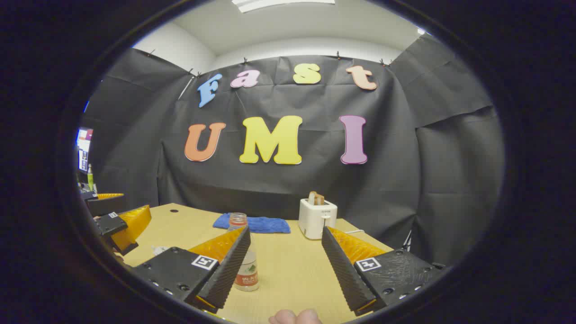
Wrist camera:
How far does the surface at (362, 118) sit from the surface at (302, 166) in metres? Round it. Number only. 0.49
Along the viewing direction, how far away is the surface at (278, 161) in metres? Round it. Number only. 0.80
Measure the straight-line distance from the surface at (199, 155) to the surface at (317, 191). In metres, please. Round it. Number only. 0.84
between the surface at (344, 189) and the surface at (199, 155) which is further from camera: surface at (199, 155)
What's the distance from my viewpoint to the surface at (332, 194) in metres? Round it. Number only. 0.75
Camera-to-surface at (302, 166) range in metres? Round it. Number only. 0.78
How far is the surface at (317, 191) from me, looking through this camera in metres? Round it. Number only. 0.76
